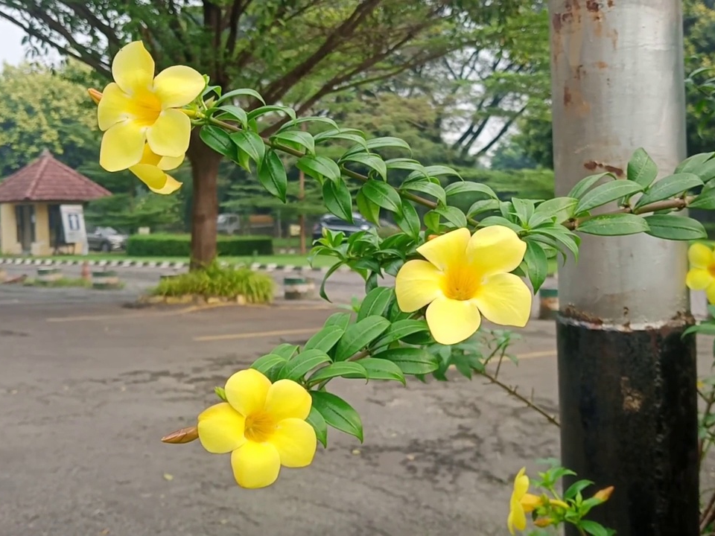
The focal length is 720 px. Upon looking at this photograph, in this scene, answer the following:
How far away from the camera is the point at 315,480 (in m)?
2.75

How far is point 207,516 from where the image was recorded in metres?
2.42

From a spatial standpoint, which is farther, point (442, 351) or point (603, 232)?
point (442, 351)

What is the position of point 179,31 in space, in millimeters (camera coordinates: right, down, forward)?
(-1710, -2268, 6950)

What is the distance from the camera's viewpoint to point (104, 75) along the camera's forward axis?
25.0ft

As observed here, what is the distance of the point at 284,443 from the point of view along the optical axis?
0.52 meters

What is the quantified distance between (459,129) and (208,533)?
15.8 m

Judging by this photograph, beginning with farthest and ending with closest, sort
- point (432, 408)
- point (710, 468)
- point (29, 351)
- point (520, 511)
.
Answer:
point (29, 351) → point (432, 408) → point (710, 468) → point (520, 511)

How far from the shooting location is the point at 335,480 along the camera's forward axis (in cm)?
276

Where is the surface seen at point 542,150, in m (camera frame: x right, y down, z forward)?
(3.58, -2.28, 13.97)

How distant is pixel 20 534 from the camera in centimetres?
229

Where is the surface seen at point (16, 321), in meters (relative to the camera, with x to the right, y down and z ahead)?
(-3.45, 0.55, 7.35)

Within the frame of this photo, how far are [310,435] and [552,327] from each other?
21.7 ft

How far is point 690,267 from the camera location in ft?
3.93

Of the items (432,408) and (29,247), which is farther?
(29,247)

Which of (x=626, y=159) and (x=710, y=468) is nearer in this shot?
(x=626, y=159)

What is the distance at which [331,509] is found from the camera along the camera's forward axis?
8.12 ft

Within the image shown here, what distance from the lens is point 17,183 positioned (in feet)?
68.1

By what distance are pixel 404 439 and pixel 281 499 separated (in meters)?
0.86

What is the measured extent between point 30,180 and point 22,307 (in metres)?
13.1

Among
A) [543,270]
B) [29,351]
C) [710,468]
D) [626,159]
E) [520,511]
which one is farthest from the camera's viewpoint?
[29,351]

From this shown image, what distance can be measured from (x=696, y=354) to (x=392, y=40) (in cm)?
748

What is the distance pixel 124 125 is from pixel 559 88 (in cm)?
51
